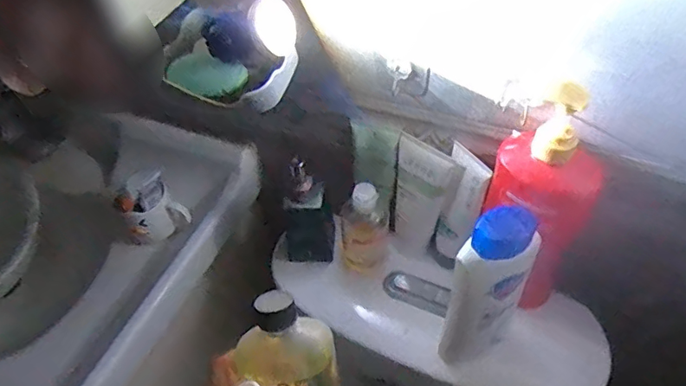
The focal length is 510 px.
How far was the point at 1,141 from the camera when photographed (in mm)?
838

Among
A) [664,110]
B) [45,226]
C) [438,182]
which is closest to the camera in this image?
[664,110]

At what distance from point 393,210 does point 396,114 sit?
0.443 feet

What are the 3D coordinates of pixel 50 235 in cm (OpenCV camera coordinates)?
(-48.9, 7.2, 84.8)

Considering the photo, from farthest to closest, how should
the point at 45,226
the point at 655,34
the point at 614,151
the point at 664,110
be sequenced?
the point at 45,226
the point at 614,151
the point at 664,110
the point at 655,34

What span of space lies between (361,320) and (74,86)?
56.0cm

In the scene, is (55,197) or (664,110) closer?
(664,110)

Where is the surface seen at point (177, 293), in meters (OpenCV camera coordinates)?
(-0.209, 0.127, 0.637)

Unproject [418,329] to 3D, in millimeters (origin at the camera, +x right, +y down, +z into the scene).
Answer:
(91, 164, 611)

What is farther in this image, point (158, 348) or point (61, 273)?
point (61, 273)

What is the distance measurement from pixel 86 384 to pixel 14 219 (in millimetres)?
529

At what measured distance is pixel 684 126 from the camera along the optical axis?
434 mm

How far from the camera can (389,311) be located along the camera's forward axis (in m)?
0.630

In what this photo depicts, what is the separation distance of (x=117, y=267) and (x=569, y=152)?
58.2 centimetres

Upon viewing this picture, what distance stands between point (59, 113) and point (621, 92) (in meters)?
0.804

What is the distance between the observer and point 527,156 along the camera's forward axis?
0.464 meters

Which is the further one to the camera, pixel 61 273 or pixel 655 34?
pixel 61 273

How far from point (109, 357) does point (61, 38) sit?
42.8 cm

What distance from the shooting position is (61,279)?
0.894 m

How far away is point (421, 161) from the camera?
56.7cm

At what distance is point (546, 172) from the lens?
0.452 metres

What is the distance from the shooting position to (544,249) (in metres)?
0.514

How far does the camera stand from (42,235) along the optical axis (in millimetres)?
835
